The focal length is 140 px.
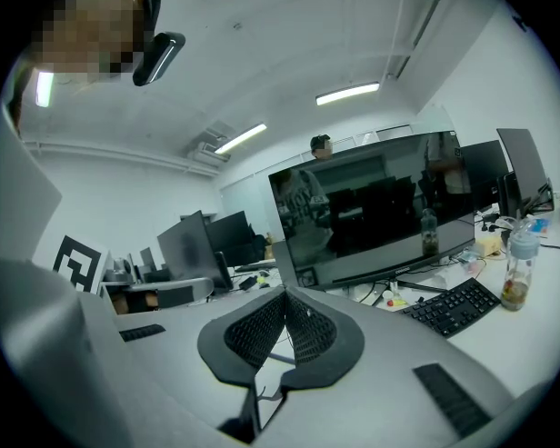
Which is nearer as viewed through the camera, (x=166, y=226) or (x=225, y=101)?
(x=225, y=101)

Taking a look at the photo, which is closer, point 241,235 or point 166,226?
point 241,235

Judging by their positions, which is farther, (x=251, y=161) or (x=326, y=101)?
(x=251, y=161)

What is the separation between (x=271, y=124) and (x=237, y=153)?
3.806ft

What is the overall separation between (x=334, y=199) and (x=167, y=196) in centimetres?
352.6

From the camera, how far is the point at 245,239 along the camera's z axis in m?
0.904

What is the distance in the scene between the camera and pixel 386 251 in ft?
0.983

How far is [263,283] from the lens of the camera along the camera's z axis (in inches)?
25.19

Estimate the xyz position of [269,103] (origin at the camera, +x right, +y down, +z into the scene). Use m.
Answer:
(-0.248, -2.648, 2.420)

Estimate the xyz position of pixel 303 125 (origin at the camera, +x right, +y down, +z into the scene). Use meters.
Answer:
(0.520, -2.252, 2.718)

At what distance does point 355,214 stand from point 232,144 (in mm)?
2976

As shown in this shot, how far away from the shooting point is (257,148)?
318.5 centimetres

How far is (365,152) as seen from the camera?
0.282 metres

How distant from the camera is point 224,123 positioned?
2624 millimetres

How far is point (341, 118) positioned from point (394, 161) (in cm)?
322.4

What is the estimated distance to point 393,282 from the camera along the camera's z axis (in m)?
0.323

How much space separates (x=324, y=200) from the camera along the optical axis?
33.3 cm

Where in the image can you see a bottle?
[516,271]
